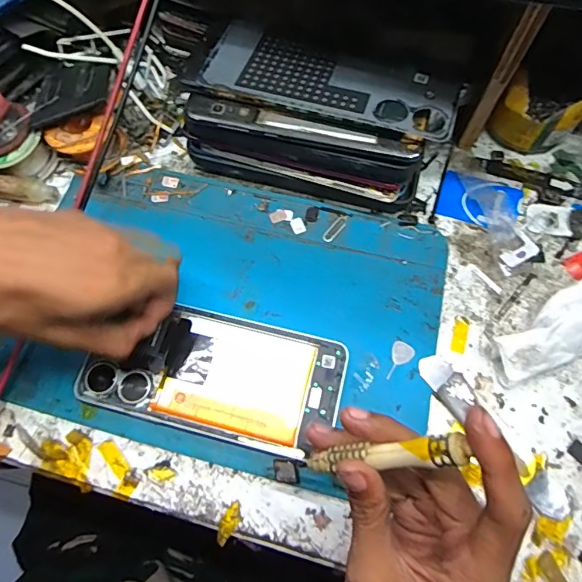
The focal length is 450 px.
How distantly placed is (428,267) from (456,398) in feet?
0.309

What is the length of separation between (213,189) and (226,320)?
0.368 ft

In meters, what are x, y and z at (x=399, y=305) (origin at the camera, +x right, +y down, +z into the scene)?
(0.076, 0.010, 0.321)

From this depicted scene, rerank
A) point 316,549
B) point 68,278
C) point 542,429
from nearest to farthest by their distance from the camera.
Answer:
point 68,278 → point 316,549 → point 542,429

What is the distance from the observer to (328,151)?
11.46 inches

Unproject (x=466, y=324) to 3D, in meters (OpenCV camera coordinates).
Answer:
(0.122, 0.023, 0.318)

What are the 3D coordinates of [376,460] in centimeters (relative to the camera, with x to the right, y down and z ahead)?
(3.9, 7.6, 20.6)

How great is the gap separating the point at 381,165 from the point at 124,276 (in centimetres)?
17.1

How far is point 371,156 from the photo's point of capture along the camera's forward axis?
0.931 ft

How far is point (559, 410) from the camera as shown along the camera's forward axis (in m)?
0.298

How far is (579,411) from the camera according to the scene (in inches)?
11.72

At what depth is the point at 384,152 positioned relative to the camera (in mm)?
280

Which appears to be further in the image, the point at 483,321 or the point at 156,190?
the point at 156,190

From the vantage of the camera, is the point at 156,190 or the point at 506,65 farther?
the point at 156,190

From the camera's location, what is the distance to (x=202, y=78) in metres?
0.292

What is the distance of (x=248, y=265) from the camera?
0.334 m

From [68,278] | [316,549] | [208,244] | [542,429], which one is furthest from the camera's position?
[208,244]

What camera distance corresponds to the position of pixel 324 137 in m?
0.288

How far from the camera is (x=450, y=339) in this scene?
31.4 cm

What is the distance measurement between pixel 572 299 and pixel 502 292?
43 mm

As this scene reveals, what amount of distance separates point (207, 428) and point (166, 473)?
37 mm

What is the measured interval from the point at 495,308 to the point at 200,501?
0.235 meters

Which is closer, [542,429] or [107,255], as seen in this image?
[107,255]
